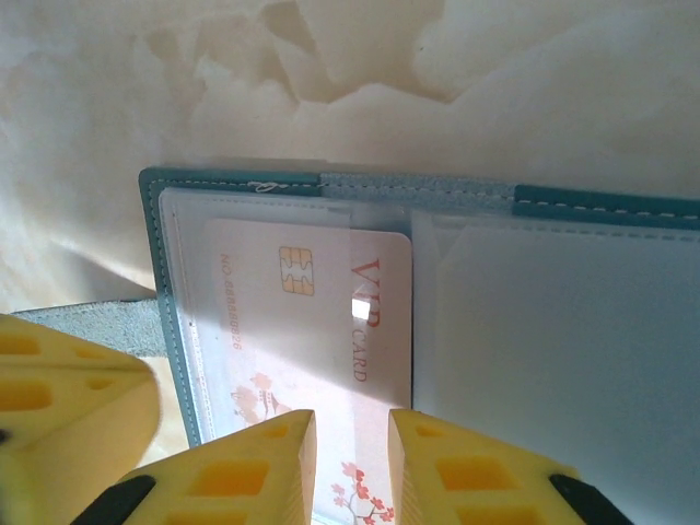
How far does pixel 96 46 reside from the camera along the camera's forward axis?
11.7 centimetres

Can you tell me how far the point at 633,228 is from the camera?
0.243 ft

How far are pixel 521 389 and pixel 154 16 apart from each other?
0.123m

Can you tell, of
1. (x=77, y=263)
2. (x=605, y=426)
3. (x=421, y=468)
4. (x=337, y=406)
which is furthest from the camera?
(x=77, y=263)

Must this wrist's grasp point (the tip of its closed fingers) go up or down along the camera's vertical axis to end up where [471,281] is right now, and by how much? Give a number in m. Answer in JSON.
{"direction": "up", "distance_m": 0.032}

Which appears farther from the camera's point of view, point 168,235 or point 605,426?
point 168,235

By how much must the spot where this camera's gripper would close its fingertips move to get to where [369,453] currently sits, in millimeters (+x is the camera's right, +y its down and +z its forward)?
(4, 12, 17)

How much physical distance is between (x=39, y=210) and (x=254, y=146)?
10.0cm

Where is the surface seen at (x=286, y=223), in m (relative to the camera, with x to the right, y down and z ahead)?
(-0.015, -0.010, 0.102)

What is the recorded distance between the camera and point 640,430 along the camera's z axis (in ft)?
0.273

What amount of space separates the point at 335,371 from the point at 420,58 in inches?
2.86

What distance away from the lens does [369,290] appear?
9.7 centimetres

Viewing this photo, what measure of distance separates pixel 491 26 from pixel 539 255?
42 millimetres

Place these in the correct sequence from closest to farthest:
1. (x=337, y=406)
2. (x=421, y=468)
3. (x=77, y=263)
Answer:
(x=421, y=468) < (x=337, y=406) < (x=77, y=263)

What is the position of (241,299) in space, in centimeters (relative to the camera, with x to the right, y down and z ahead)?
(-2.9, 0.9, 11.5)

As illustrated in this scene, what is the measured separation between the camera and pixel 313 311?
105 millimetres

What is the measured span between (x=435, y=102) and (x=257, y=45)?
4.4cm

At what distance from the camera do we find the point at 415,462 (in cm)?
6.7

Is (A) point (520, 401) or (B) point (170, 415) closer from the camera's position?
(A) point (520, 401)

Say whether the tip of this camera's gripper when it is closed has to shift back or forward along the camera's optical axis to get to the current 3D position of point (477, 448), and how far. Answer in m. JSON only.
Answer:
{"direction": "back", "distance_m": 0.022}

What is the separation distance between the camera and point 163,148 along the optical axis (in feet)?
0.390

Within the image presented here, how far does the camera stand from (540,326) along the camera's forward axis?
8.4 centimetres

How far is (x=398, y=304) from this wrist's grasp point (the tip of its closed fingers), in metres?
0.029

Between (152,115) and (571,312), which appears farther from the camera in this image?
(152,115)

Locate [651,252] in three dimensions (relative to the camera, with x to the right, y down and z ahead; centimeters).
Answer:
(5.2, -0.3, 7.4)

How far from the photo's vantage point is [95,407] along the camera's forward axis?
3.03 inches
